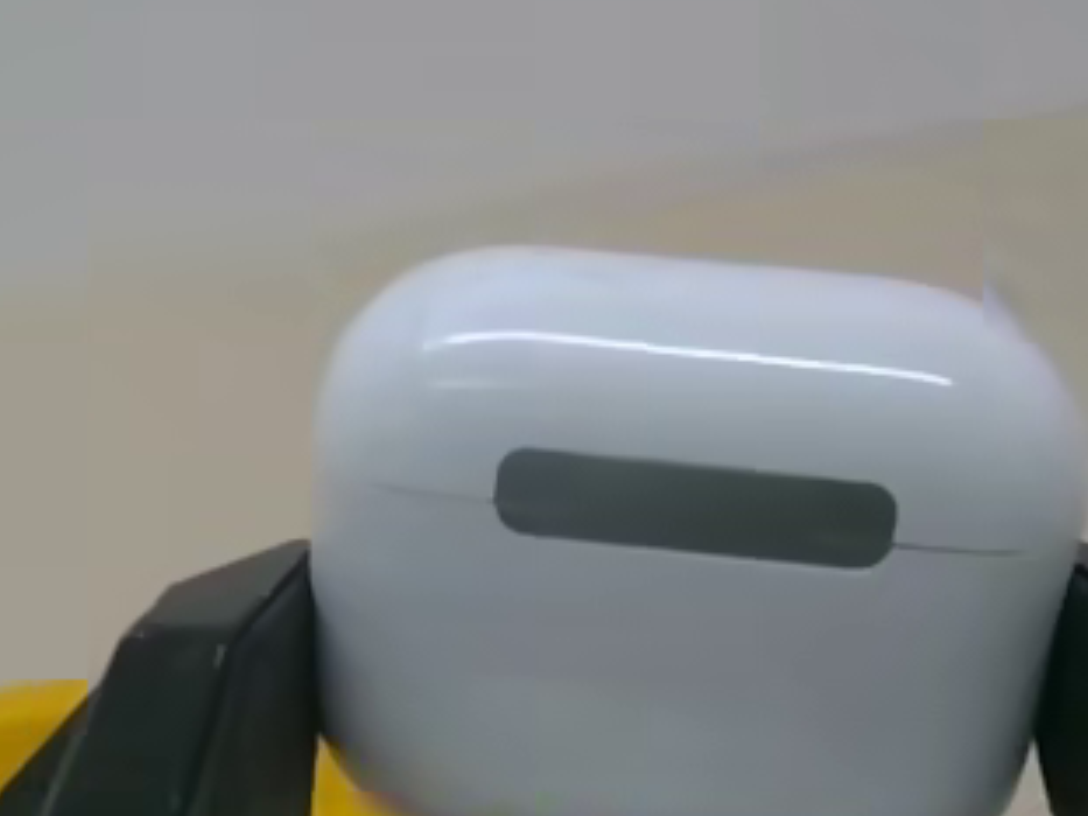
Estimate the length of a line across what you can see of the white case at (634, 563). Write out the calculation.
Physical size ≈ 4.8 cm
Opposite edges: (318, 532), (1059, 606)
Size in pixels = √((1059 − 318)² + (606 − 532)²) = 745 px
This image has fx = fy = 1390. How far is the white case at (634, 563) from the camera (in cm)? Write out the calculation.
Distance = focal length × physical size / size in pixels = 1390 × 4.8 / 745 = 9.0 cm
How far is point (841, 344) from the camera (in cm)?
8.4
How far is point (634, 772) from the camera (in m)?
0.091
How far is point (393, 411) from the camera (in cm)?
8.6
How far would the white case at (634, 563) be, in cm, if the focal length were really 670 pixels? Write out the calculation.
Distance = focal length × physical size / size in pixels = 670 × 4.8 / 745 = 4.3 cm
